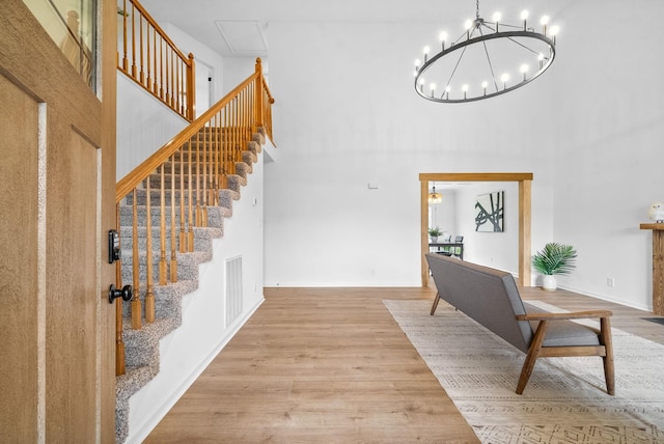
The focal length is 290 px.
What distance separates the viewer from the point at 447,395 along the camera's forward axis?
6.38ft

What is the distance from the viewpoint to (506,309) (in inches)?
78.5

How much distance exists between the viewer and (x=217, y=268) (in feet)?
8.44

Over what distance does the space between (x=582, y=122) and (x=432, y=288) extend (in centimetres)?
373

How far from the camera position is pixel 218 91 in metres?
6.51

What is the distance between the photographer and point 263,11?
5.06 meters

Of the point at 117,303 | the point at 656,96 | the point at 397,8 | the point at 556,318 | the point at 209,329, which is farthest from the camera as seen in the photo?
the point at 397,8

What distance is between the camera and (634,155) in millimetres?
3973

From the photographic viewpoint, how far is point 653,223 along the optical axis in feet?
12.0

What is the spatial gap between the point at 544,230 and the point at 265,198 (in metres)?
5.26

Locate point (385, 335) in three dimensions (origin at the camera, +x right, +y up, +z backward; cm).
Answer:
(55, -117, -295)

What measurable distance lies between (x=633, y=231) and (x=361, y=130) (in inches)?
169

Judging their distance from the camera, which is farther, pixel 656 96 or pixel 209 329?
pixel 656 96

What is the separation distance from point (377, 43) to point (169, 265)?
5343 millimetres

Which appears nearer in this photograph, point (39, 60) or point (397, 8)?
point (39, 60)

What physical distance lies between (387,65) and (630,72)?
3.51 m

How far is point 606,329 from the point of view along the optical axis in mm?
1939

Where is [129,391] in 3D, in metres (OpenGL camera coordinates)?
(-1.02, -0.85, -1.44)

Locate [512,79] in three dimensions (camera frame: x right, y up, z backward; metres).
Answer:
(3.34, 2.65, -5.32)

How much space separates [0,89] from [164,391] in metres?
1.87

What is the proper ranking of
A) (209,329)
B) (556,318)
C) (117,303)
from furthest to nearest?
(209,329), (556,318), (117,303)

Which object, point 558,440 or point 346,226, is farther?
point 346,226

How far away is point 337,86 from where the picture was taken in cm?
539
